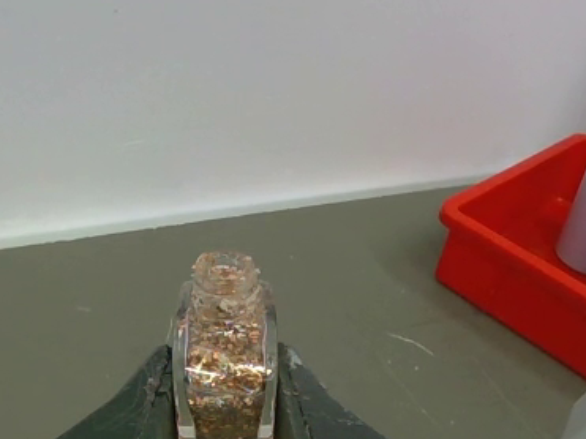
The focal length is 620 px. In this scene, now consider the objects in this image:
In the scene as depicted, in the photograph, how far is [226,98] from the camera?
0.58 meters

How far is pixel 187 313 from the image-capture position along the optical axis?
0.395 feet

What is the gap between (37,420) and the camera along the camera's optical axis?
0.38 m

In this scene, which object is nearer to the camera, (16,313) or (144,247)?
(16,313)

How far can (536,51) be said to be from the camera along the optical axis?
74.4cm

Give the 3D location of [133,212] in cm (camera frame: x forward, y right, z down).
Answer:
(60.3, -15.8, -0.7)

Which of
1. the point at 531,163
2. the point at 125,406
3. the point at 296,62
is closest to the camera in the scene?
the point at 125,406

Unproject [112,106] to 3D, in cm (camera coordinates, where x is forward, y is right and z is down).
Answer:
(53.4, -15.7, -9.8)

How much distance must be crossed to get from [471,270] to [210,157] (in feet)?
0.87

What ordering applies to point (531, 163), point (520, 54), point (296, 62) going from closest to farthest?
1. point (296, 62)
2. point (531, 163)
3. point (520, 54)

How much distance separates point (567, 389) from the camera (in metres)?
0.50

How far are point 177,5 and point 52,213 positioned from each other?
218mm

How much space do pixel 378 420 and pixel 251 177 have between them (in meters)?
0.30

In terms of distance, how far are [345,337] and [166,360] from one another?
383 millimetres

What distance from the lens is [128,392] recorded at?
0.360 feet

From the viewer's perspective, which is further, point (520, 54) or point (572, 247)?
point (520, 54)

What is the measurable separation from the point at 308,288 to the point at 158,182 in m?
0.18

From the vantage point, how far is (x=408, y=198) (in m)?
0.71

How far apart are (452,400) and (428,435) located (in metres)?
0.04

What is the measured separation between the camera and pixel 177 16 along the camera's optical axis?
519 mm

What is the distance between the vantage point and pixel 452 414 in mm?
454

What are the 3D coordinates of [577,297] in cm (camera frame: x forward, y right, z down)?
(48.2, 21.1, 6.0)

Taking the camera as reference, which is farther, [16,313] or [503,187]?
[503,187]
